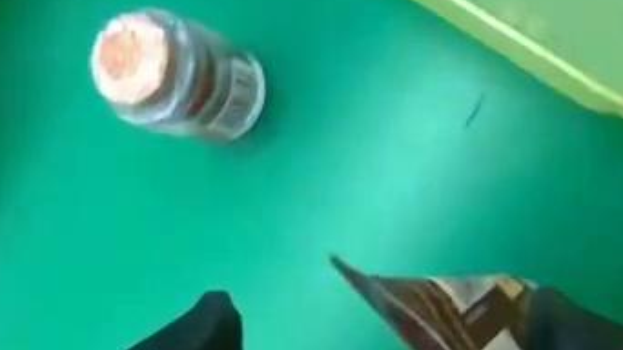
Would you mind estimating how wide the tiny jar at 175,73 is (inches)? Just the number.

1.7

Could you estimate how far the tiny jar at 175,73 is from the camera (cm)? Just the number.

20.4

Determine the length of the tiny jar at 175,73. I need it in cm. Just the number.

6.9

